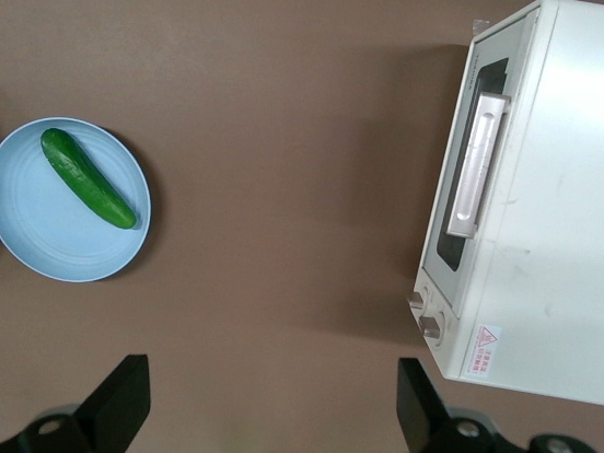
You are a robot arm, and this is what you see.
> camera distance: the spot at pixel column 338, row 77 less than the spot at pixel column 437, row 291?
no
> Along the viewing direction, how far away is the oven door located at column 466, row 184?
Maybe 385 millimetres.
> Ranking the spot at pixel column 382, row 316 and the spot at pixel column 514, row 286 by distance from the camera, which comes out farther?
I'd go with the spot at pixel column 382, row 316.
> Given the spot at pixel column 209, row 391 and the spot at pixel column 114, row 448, return the one closer to the camera.
The spot at pixel column 114, row 448, it seems.
> Could you check if the spot at pixel column 99, row 337 is closer to the camera than 1400 millimetres?
yes
